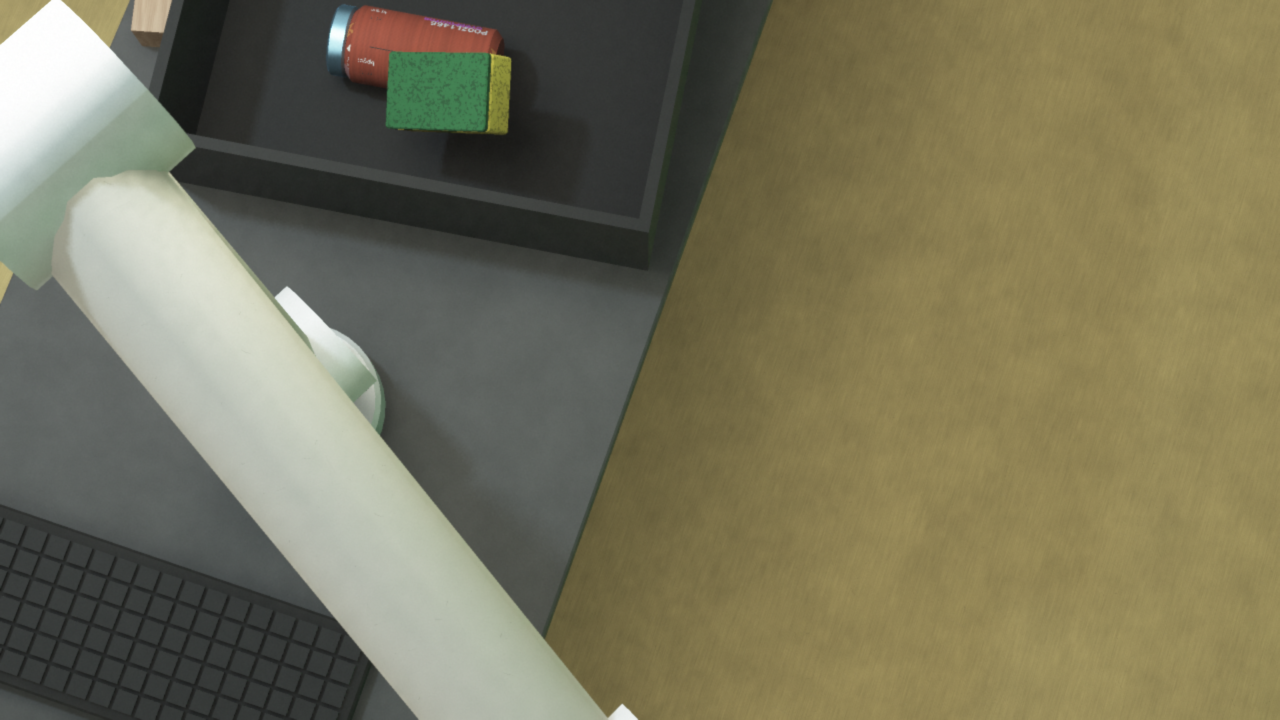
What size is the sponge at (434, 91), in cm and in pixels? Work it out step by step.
True size ≈ 9.9 cm
Endpoints: (387, 90), (509, 94)
Size in the image = √((509 − 387)² + (94 − 90)²) = 122 px
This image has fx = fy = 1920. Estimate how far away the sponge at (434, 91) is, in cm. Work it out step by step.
Distance from the camera = focal length × true size ÷ size in the image = 1920 × 9.9 ÷ 122 = 155.8 cm
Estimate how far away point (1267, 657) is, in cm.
216.5
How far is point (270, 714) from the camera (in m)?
1.492
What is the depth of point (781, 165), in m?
2.279
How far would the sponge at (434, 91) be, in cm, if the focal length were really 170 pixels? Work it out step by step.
Distance from the camera = focal length × true size ÷ size in the image = 170 × 9.9 ÷ 122 = 13.8 cm
